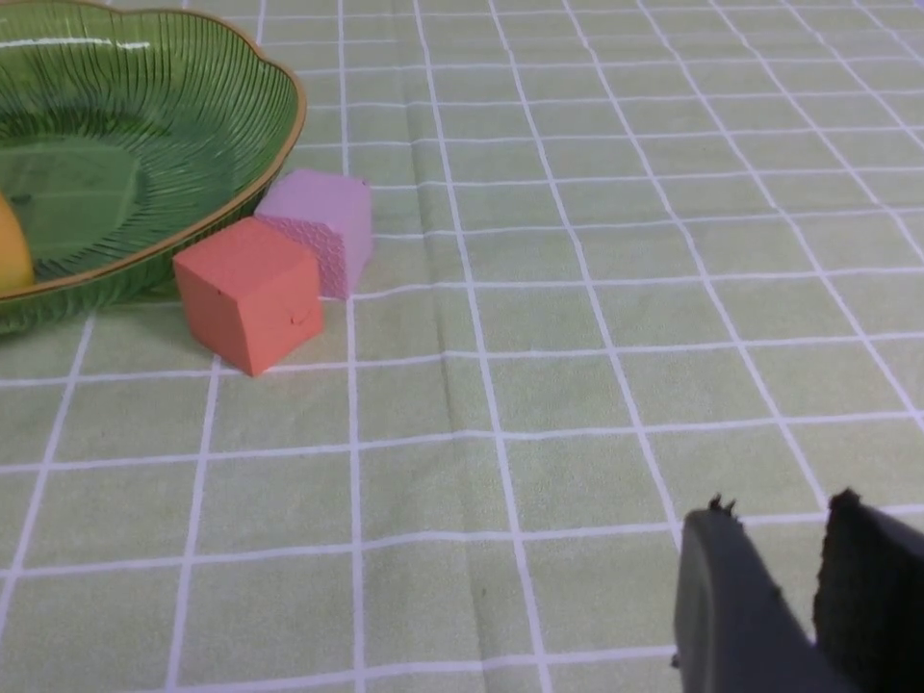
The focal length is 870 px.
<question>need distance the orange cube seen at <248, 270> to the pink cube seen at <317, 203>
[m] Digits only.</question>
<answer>0.05</answer>
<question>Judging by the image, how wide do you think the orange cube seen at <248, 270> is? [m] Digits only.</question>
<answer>0.06</answer>
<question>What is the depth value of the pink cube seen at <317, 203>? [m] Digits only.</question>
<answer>0.35</answer>
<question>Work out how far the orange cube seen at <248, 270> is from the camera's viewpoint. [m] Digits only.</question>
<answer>0.32</answer>
